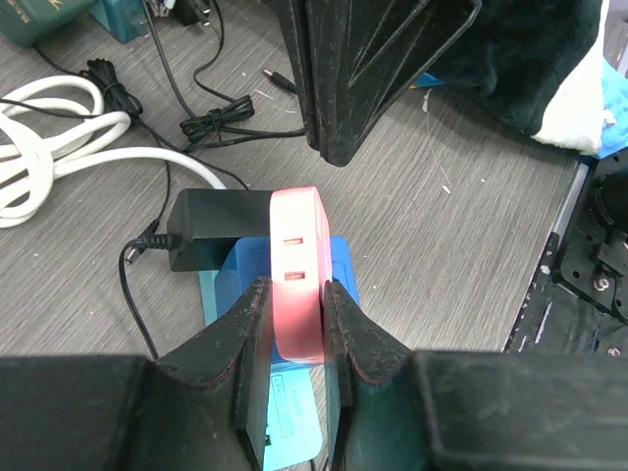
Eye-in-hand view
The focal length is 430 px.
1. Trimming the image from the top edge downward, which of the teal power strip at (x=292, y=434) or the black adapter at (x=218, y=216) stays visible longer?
The teal power strip
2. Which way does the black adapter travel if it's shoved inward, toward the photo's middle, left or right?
Right
